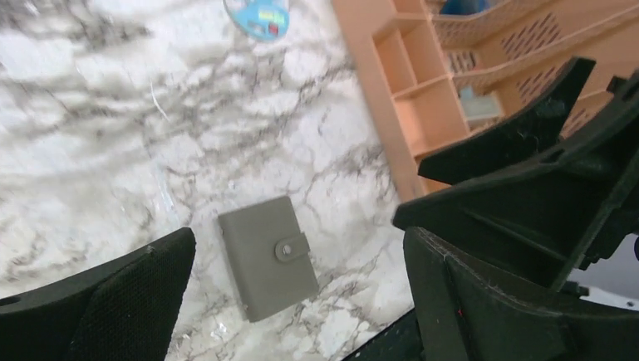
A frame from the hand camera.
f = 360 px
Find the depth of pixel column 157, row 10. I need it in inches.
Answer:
around 13.9 inches
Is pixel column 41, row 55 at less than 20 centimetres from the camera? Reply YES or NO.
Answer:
NO
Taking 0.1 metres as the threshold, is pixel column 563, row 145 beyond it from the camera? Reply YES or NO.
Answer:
YES
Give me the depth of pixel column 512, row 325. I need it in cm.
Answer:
around 7.0 centimetres
